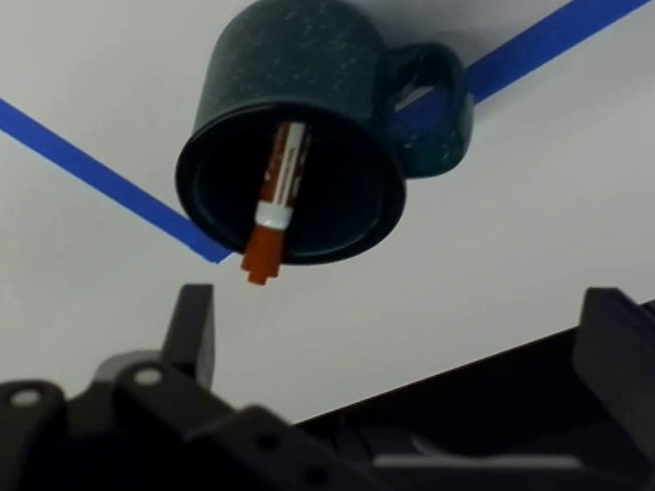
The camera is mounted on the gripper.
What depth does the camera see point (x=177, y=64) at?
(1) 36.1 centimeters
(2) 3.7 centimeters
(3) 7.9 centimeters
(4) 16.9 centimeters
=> (1)
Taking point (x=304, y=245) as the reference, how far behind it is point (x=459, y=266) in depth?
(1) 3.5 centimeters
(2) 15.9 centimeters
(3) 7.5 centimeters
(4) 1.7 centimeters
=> (2)
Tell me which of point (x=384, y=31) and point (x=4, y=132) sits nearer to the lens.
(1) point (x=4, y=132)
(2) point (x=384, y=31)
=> (2)
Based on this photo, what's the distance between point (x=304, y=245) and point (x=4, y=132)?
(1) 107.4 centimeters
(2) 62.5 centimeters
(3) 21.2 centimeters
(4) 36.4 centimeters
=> (3)
